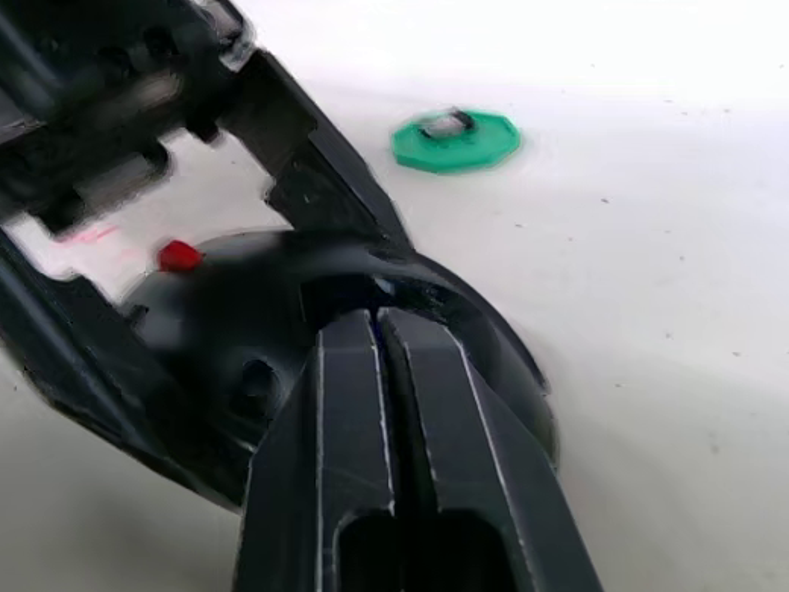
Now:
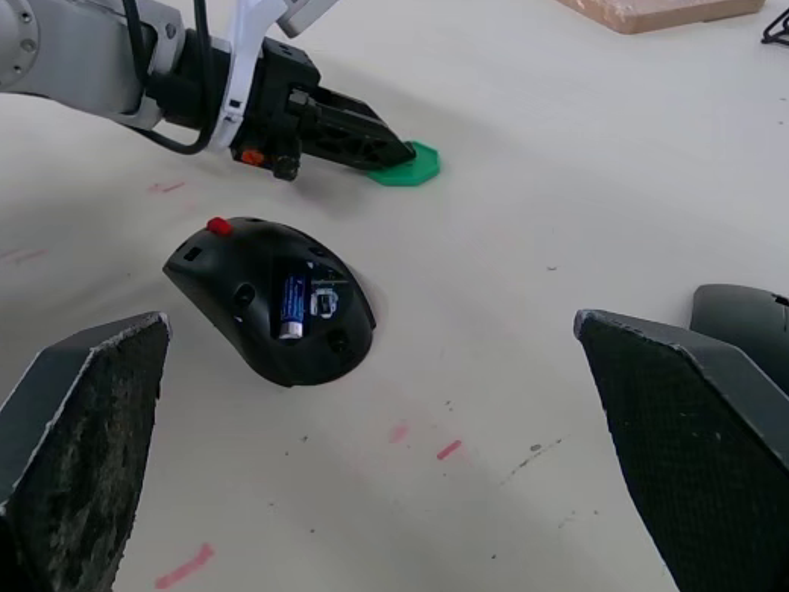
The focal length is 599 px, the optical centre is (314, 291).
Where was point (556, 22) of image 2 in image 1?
out of view
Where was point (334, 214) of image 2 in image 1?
hidden
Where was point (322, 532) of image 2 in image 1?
out of view
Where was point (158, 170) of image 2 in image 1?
hidden
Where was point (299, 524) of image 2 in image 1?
out of view
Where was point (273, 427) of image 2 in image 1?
out of view
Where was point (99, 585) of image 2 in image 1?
on the gripper
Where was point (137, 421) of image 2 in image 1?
on the gripper
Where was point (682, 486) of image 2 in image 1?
on the gripper
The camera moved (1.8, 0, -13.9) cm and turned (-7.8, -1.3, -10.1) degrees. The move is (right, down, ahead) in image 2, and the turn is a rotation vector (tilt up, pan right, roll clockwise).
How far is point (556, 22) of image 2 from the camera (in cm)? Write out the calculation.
Same point in image 1: out of view, so can't triangulate
Depth by eye ~ 51.0 cm
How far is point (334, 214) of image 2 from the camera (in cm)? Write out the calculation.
Same point in image 1: hidden, so can't triangulate
Depth by eye ~ 32.5 cm
